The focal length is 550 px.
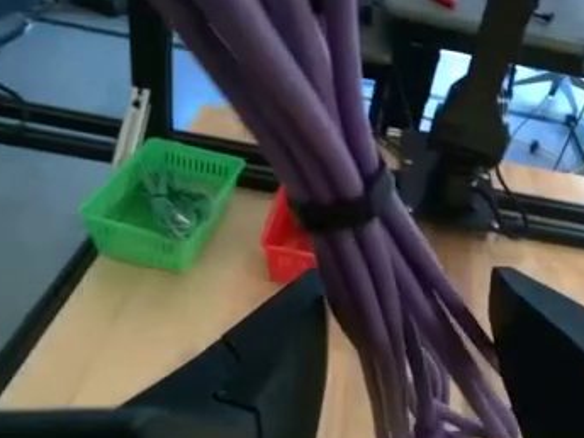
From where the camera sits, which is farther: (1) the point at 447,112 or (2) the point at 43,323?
(1) the point at 447,112

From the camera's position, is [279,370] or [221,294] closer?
[279,370]

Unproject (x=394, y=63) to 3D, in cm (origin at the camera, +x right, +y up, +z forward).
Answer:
(18.4, 27.7, 95.4)

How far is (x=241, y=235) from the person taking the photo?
0.617 metres

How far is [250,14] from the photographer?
6.4cm

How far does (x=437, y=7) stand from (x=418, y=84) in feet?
0.481

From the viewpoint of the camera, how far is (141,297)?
1.755 feet

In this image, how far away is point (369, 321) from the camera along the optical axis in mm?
89

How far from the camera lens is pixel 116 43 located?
302.6cm

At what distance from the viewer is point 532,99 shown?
3024 millimetres

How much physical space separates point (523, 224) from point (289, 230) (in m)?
0.296

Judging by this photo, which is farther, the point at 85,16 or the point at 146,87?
the point at 85,16

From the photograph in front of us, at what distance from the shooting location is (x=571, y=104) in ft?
9.736

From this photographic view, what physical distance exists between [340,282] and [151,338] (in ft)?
1.449

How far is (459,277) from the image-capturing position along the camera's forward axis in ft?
1.948

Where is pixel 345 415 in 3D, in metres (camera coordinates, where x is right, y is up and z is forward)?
(0.045, -0.160, 0.455)
